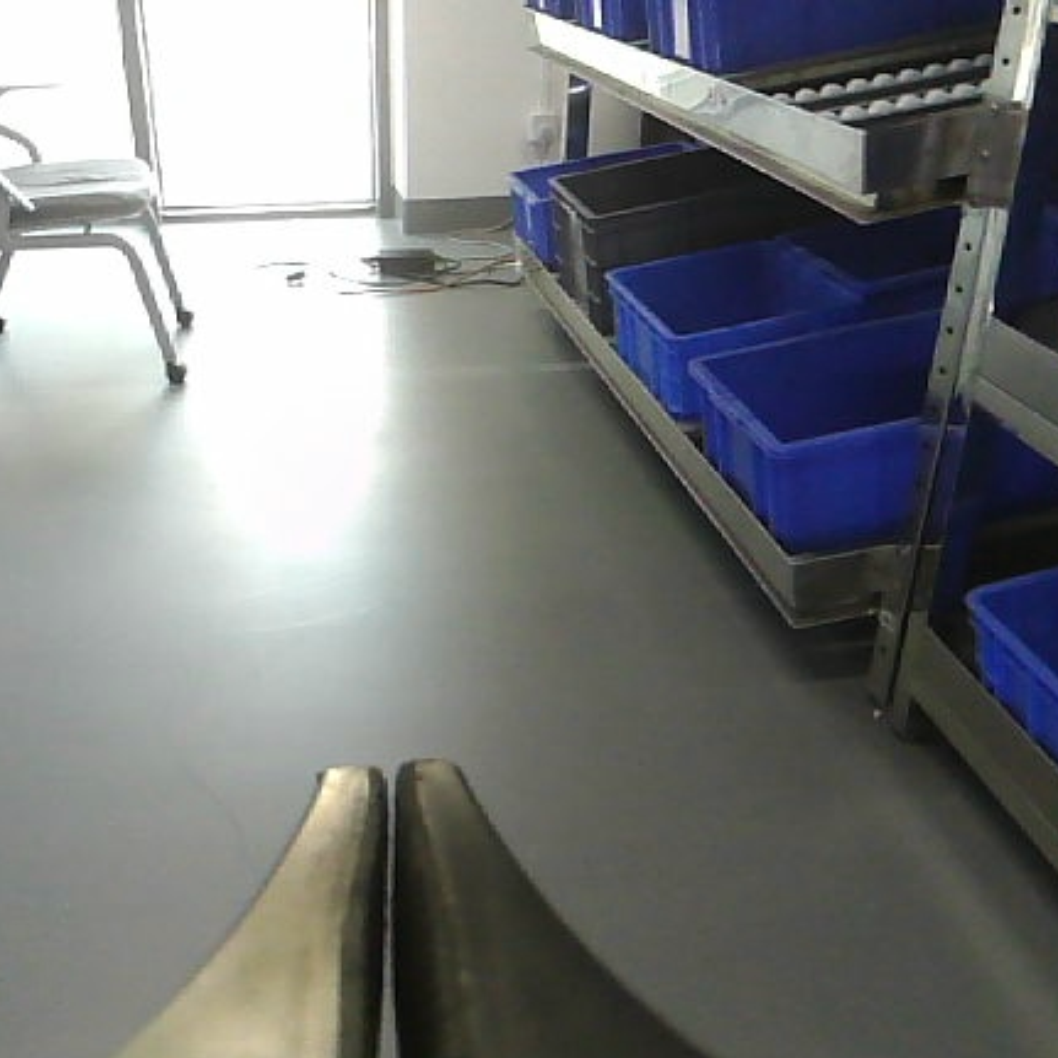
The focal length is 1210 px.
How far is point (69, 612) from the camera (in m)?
2.03
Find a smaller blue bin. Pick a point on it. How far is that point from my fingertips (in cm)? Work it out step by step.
Where the fingertips would meet: pixel (383, 852), depth ~ 12.0 cm
Smaller blue bin: pixel (718, 300), depth ~ 235.9 cm
Forward = object depth - fingertip depth = 235.9 - 12.0 = 223.9 cm
Right of the fingertips ~ 64.9 cm
Down from the fingertips ~ -51.2 cm
Straight-line distance = sqrt(forward**2 + right**2 + down**2) = sqrt(223.9**2 + 64.9**2 + (-51.2)**2) = 238.7 cm
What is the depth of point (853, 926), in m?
1.35
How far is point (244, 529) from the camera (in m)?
2.29
